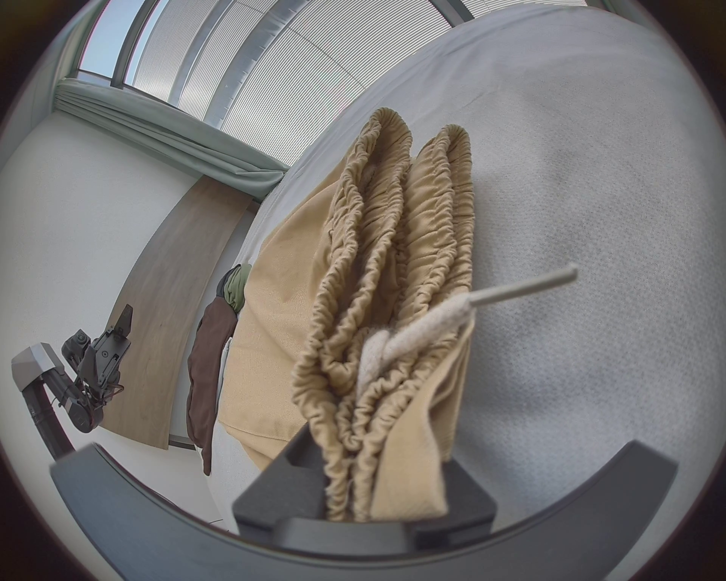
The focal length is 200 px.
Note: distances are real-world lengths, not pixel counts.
> I want to know how far the spot at pixel (265, 166) is from the spot at pixel (211, 282).
about 75.7 centimeters
> Estimate how far from the lens the spot at pixel (288, 128) is.
about 88.1 centimeters
> Which of the spot at pixel (265, 166) and the spot at pixel (211, 282) is the camera farther from?
the spot at pixel (265, 166)
> Relative to the camera, is the spot at pixel (292, 203) nearer than the spot at pixel (223, 191)?
yep
> what is distance of the spot at pixel (200, 423) to the camera
about 29.6 centimeters
> How far away from the viewer does the spot at pixel (267, 130) sit?
about 86.9 centimeters
> How far off is the spot at pixel (267, 130) from the spot at pixel (223, 191)?
about 47.9 centimeters
